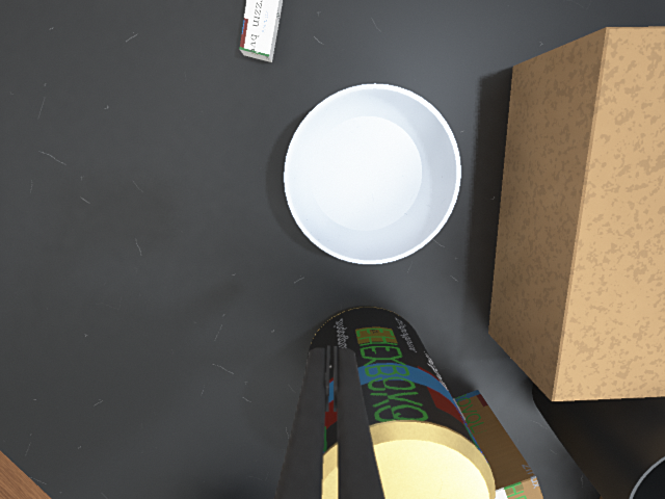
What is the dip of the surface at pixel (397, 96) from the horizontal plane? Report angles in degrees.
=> 80°.
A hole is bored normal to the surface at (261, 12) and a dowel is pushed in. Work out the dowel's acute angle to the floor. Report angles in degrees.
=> 90°.
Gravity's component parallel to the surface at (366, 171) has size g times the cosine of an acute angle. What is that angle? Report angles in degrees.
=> 90°.
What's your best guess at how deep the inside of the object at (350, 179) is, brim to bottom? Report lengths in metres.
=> 0.026 meters.
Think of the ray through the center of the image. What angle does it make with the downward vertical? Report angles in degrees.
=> 15°.
